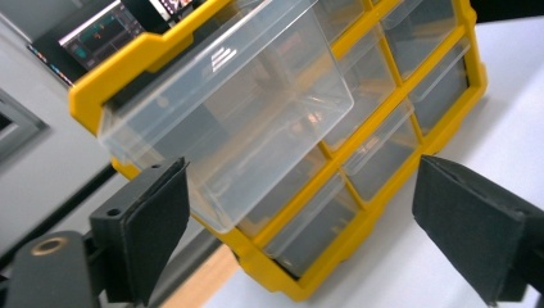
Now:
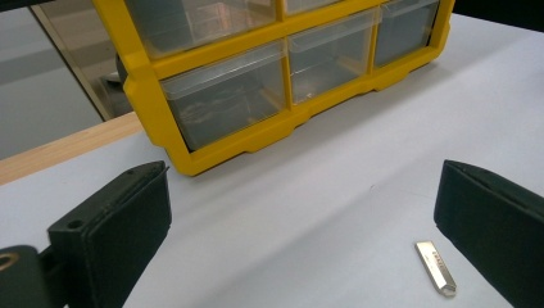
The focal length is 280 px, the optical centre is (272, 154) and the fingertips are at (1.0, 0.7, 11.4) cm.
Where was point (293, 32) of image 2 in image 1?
[344, 162]
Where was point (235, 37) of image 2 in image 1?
[304, 189]
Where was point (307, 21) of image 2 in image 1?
[351, 147]
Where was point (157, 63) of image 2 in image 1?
[255, 239]
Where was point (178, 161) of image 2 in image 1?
[292, 293]
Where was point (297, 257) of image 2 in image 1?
out of view
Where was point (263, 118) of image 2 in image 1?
[345, 225]
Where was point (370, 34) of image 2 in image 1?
[408, 117]
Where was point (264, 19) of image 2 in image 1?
[319, 165]
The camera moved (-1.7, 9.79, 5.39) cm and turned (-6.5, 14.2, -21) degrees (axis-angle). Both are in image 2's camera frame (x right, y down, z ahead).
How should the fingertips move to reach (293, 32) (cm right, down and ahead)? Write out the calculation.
In image 1: (344, 162)
Lens distortion: small
With the camera's turn undone = (344, 162) rotated by (6.5, -14.2, 21) degrees = (273, 143)
Parallax in y = 143 - 32 = 111 px
Pixels from centre = 143 - 154 = -11 px
Depth = (focal length * move down - pixels from centre * move ahead) / parallax = (280 * 9.79 - (-11) * 5.39) / 111 = (2741.2 - (-59.29)) / 111 = 2800.49 / 111 = 25.2 cm
Right of the camera = (x - centre x) * depth / focal length = (293 - 272) * 25.2 / 280 = 1.9 cm
Down from the camera = (y - centre y) * depth / focal length = (32 - 154) * 25.2 / 280 = -11.0 cm
From the fingertips = (right, down, depth) - fingertips = (1.9, -11.0, 25.2) - (1.0, 0.7, 11.4) = (0.9, -11.7, 13.8) cm
Would the fingertips close on that exact spot? no
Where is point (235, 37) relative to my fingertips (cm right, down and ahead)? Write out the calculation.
In image 1: (304, 189)
Lens distortion: small
With the camera's turn undone = (304, 189) rotated by (6.5, -14.2, 21) degrees = (227, 154)
Parallax in y = 154 - 37 = 117 px
Pixels from centre = 154 - 154 = 0 px
Depth = (focal length * move down - pixels from centre * move ahead) / parallax = (280 * 9.79 - 0 * 5.39) / 117 = (2741.2 - 0) / 117 = 2741.2 / 117 = 23.4 cm
Right of the camera = (x - centre x) * depth / focal length = (235 - 272) * 23.4 / 280 = -3.1 cm
Down from the camera = (y - centre y) * depth / focal length = (37 - 154) * 23.4 / 280 = -9.8 cm
From the fingertips = (right, down, depth) - fingertips = (-3.1, -9.8, 23.4) - (1.0, 0.7, 11.4) = (-4.1, -10.5, 12.0) cm
Would the fingertips close on that exact spot? no
